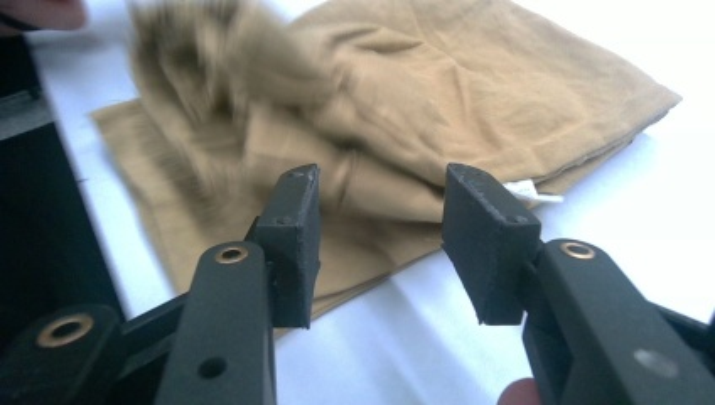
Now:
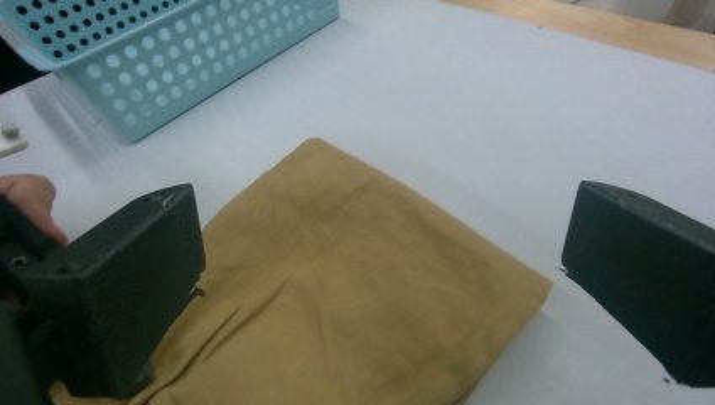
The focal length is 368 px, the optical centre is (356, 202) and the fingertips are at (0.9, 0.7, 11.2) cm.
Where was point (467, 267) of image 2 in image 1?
[603, 64]
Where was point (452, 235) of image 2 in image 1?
[582, 46]
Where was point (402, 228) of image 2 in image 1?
[527, 37]
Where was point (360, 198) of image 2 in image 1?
[481, 10]
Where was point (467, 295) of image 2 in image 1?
[602, 86]
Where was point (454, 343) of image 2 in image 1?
[590, 115]
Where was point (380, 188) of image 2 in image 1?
[503, 3]
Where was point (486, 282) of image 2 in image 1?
[625, 74]
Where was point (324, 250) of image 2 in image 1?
[443, 53]
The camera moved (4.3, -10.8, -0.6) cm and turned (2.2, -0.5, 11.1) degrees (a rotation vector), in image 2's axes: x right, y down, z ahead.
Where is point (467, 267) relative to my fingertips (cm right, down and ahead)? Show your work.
Match in image 1: (603, 64)
Lens distortion: small
With the camera's turn undone = (603, 64) rotated by (-2.2, 0.5, -11.1) degrees = (574, 35)
Parallax in y = 35 − 267 = -232 px
Pixels from centre = 35 − 202 = -167 px
Depth = (focal length × move down − pixels from centre × move ahead) ÷ parallax = (368 × (-10.8) − (-167) × (-0.6)) ÷ (-232) = (-3974.4 − 100.2) ÷ (-232) = -4074.6 ÷ (-232) = 17.6 cm
Right of the camera = (x − centre x) × depth ÷ focal length = (467 − 356) × 17.6 ÷ 368 = 5.3 cm
Down from the camera = (y − centre y) × depth ÷ focal length = (267 − 202) × 17.6 ÷ 368 = 3.1 cm
From the fingertips = (right, down, depth) − fingertips = (5.3, 3.1, 17.6) − (0.9, 0.7, 11.2) = (4.4, 2.4, 6.4) cm
If I closed now, would that point be between the fingertips? no
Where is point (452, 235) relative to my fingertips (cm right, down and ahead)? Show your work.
Match in image 1: (582, 46)
Lens distortion: small
With the camera's turn undone = (582, 46) rotated by (-2.2, 0.5, -11.1) degrees = (550, 22)
Parallax in y = 22 − 235 = -213 px
Pixels from centre = 22 − 202 = -180 px
Depth = (focal length × move down − pixels from centre × move ahead) ÷ parallax = (368 × (-10.8) − (-180) × (-0.6)) ÷ (-213) = (-3974.4 − 108) ÷ (-213) = -4082.4 ÷ (-213) = 19.2 cm
Right of the camera = (x − centre x) × depth ÷ focal length = (452 − 356) × 19.2 ÷ 368 = 5.0 cm
Down from the camera = (y − centre y) × depth ÷ focal length = (235 − 202) × 19.2 ÷ 368 = 1.7 cm
From the fingertips = (right, down, depth) − fingertips = (5.0, 1.7, 19.2) − (0.9, 0.7, 11.2) = (4.1, 1.0, 8.0) cm
If I closed now, would that point be between the fingertips? no
